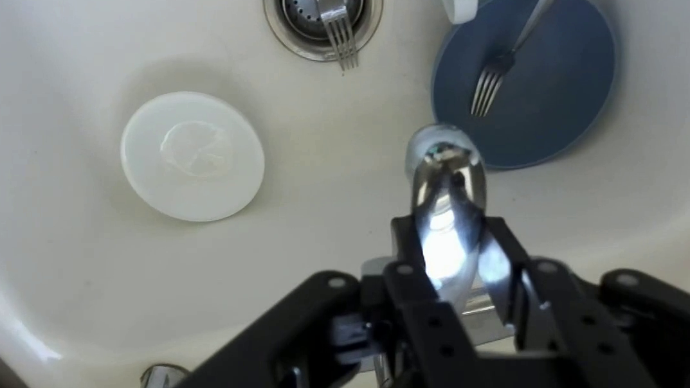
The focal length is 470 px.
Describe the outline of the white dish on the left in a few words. Round, like a disc
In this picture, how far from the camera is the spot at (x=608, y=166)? It's roughly 16.9 inches from the lens.
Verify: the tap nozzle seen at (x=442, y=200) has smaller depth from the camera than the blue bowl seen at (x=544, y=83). yes
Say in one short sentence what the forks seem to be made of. The forks seem to be made of metal.
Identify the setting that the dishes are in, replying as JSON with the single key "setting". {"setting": "sink"}
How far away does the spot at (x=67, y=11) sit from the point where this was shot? 16.8 inches or so.
